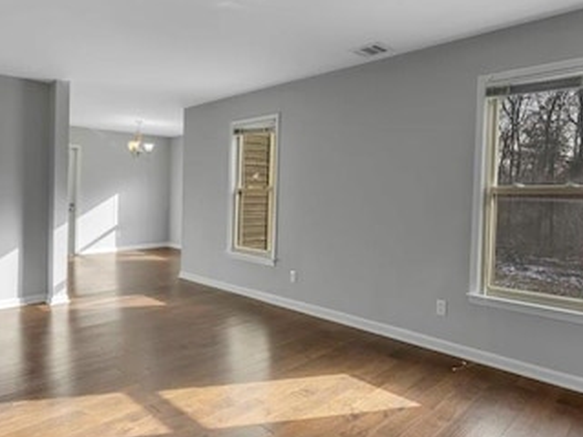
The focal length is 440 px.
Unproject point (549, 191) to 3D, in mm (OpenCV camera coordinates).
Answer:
(1740, -190, 2779)

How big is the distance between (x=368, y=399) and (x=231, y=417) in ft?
2.71

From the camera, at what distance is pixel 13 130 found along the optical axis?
15.9ft

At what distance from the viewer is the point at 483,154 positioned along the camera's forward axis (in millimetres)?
3088

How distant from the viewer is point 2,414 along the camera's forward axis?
2.72 meters

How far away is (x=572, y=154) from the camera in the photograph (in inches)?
105

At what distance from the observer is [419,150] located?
138 inches

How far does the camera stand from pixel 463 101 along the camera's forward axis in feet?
10.5

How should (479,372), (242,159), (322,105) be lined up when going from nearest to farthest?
(479,372)
(322,105)
(242,159)

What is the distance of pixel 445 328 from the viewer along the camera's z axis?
3.42 meters

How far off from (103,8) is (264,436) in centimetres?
272

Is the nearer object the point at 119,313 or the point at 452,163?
the point at 452,163

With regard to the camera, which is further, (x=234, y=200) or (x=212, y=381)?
(x=234, y=200)

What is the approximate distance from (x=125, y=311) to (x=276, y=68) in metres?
2.90

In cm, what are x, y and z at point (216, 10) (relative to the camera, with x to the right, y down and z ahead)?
(-46, -134, 280)

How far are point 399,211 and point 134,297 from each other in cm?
336

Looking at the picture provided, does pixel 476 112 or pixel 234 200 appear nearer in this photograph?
pixel 476 112

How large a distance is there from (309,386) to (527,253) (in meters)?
1.74

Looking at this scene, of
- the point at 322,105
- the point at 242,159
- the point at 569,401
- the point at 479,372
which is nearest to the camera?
the point at 569,401

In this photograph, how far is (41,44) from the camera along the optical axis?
12.0 feet

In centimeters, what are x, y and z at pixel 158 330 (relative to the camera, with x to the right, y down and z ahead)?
(-115, 98, 418)

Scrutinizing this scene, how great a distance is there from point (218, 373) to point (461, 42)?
3.01 metres

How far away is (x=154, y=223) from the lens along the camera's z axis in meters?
9.44
